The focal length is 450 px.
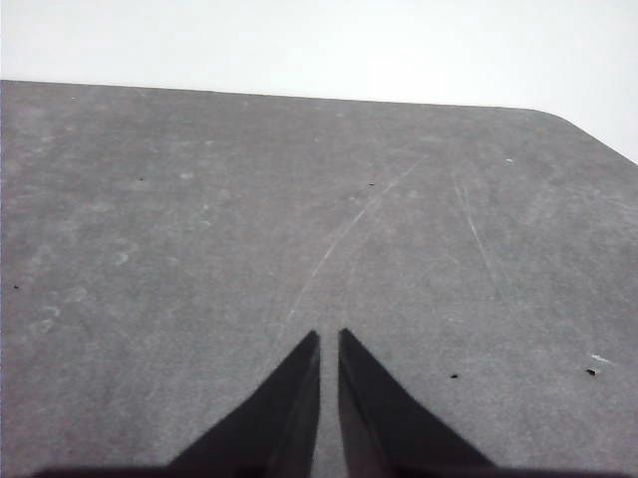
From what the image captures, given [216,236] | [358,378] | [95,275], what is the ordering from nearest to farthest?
1. [358,378]
2. [95,275]
3. [216,236]

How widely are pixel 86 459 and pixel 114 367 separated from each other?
5.3 centimetres

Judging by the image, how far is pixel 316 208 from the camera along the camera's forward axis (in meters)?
0.422

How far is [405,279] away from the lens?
34.6cm

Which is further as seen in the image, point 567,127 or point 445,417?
point 567,127

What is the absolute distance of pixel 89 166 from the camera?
0.440 metres

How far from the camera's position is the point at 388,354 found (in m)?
0.280

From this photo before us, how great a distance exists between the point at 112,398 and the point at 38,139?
36.2 centimetres

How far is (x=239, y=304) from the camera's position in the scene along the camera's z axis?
0.303 metres

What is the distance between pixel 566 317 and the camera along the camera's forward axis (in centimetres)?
32.9

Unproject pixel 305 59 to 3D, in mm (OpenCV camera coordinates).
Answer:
(-32, -265, 668)

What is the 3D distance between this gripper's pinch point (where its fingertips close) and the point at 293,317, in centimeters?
17.9

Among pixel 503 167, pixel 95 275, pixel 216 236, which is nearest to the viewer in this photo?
pixel 95 275

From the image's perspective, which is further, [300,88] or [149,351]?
[300,88]

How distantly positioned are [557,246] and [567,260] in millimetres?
21

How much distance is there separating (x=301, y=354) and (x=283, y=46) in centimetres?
63.0

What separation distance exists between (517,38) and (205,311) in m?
0.647

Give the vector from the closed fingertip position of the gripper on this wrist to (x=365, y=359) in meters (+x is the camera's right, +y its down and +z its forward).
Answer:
(0.008, -0.002, -0.021)

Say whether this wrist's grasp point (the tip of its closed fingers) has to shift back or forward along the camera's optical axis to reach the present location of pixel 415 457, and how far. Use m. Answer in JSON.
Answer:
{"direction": "back", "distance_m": 0.056}

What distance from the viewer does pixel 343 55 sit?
2.208 ft

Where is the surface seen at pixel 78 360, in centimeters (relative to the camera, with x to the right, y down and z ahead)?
(-13.9, 6.9, 25.2)

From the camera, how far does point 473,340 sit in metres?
0.298

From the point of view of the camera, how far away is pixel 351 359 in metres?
0.102

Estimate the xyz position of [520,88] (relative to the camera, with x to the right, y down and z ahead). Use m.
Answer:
(0.316, -0.245, 0.738)

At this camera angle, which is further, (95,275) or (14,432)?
(95,275)

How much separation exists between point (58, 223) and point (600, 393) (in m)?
0.402

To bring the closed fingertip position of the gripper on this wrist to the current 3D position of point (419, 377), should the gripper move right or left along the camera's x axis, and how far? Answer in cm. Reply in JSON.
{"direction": "right", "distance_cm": 5.4}
